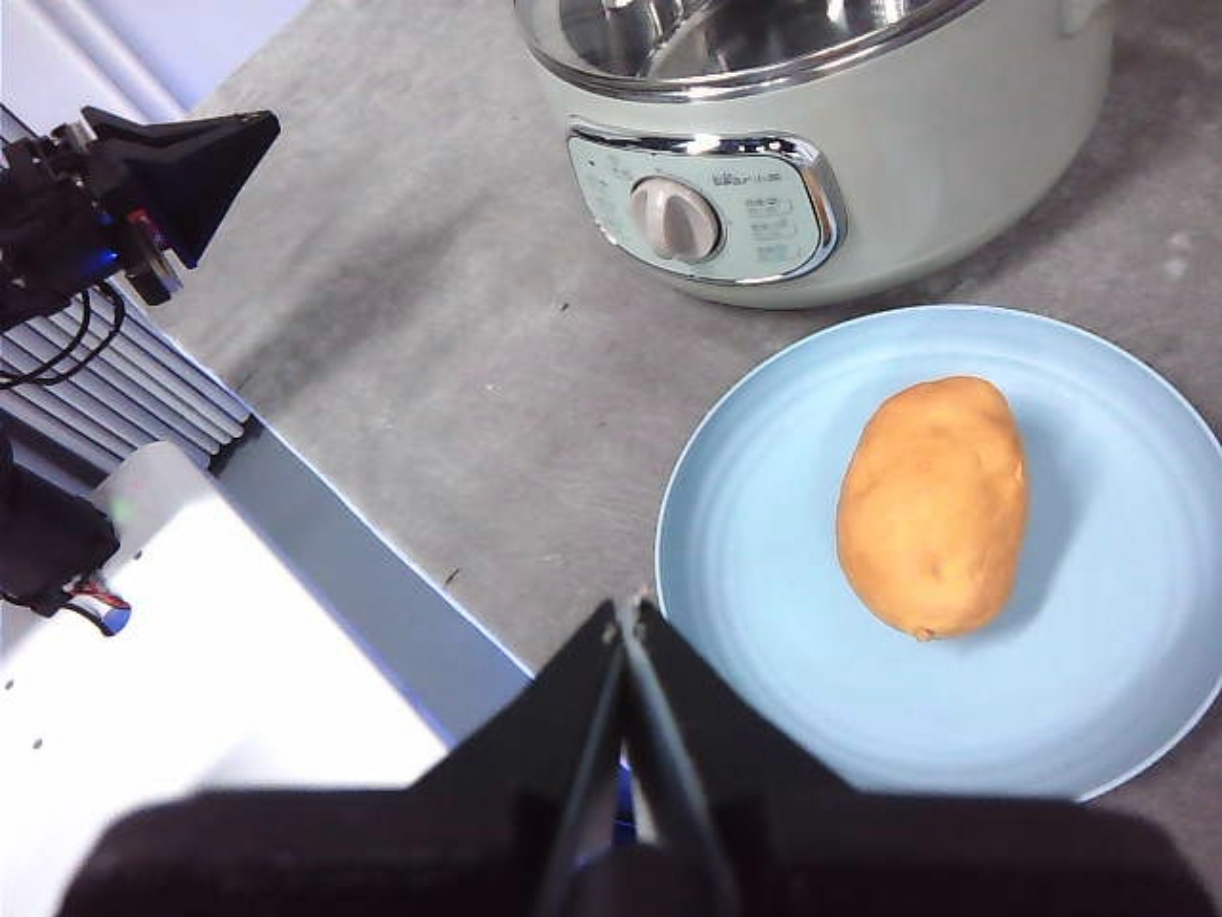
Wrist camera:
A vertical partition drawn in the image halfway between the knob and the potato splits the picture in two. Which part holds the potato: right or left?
right
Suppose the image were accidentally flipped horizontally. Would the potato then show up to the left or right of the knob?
left
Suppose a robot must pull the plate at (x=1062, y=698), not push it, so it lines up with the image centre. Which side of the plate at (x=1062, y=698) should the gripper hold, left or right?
left
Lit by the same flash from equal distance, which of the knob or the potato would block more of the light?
the potato
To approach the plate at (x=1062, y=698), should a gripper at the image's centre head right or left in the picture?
right
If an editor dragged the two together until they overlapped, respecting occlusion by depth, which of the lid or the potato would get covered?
the lid
